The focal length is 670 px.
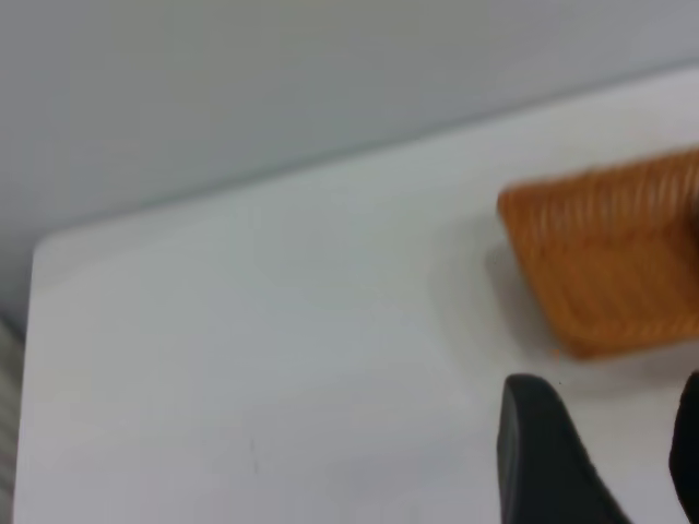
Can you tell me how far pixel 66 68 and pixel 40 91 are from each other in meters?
0.038

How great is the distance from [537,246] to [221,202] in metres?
0.384

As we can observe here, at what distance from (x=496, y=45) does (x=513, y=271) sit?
309mm

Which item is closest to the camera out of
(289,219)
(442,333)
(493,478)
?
(493,478)

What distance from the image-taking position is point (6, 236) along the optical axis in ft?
2.671

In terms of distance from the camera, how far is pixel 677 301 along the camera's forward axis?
0.635 meters

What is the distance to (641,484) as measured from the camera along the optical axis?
0.535 meters

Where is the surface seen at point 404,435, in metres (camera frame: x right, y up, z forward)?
(0.042, -0.145, 0.589)

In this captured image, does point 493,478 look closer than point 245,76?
Yes

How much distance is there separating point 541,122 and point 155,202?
0.502 meters

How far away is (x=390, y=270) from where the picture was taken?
718mm

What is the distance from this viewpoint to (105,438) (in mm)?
620

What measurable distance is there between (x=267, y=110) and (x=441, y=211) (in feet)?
0.802

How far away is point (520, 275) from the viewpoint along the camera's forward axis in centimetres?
69.3

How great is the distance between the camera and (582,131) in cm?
84.3

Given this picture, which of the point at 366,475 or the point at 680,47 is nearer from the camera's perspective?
the point at 366,475

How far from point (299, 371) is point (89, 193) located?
1.198 feet

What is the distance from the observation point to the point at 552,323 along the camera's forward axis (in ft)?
1.900

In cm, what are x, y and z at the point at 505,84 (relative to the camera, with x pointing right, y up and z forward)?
(19.4, 24.4, 88.2)

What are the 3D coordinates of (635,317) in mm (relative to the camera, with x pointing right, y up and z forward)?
(259, -44, 629)

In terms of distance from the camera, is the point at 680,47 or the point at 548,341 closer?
the point at 548,341

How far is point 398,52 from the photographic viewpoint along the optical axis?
31.85 inches

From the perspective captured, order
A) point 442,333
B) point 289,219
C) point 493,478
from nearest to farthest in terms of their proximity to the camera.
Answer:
point 493,478
point 442,333
point 289,219
